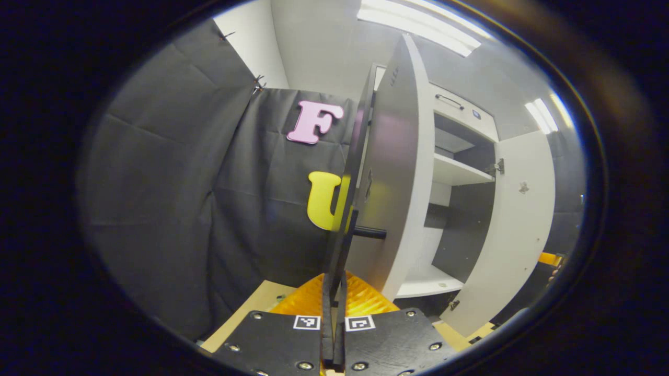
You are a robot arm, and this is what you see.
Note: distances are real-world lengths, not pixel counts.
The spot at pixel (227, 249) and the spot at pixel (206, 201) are 26.0 centimetres apart.
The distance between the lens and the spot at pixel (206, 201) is 58.7 centimetres.
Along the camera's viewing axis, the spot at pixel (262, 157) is 63.9 centimetres out.
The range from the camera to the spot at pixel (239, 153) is 62.8 centimetres.
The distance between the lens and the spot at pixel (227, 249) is 59.2 centimetres.
